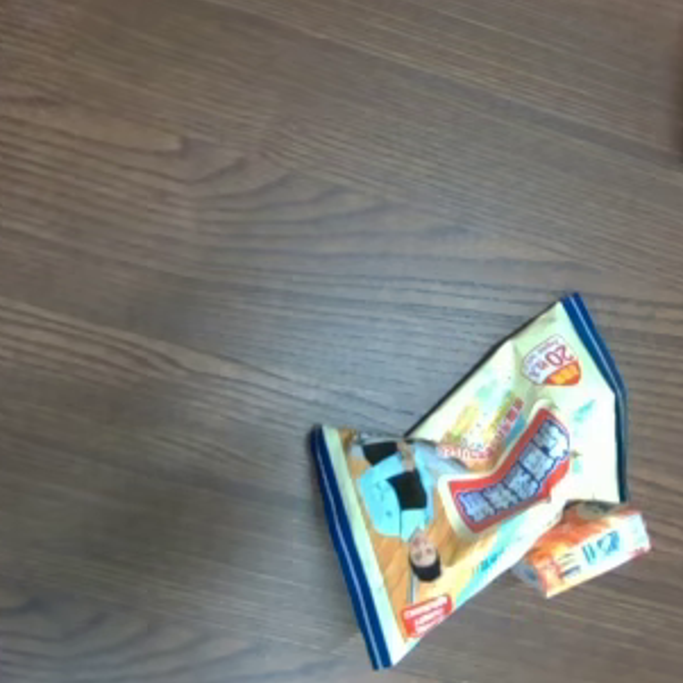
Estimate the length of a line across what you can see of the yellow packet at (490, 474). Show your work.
Actual size ≈ 19.8 cm
Edge pixels: (339, 555), (626, 403)
Apparent size = √((626 − 339)² + (555 − 403)²) = 325 px
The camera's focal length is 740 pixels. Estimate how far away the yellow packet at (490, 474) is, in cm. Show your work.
Distance = focal length × actual size ÷ apparent size = 740 × 19.8 ÷ 325 = 45.1 cm
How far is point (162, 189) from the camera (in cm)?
44.5
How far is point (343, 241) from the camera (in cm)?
46.3
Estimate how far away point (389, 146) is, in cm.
47.1
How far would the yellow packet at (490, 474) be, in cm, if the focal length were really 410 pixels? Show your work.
Distance = focal length × actual size ÷ apparent size = 410 × 19.8 ÷ 325 = 25.0 cm
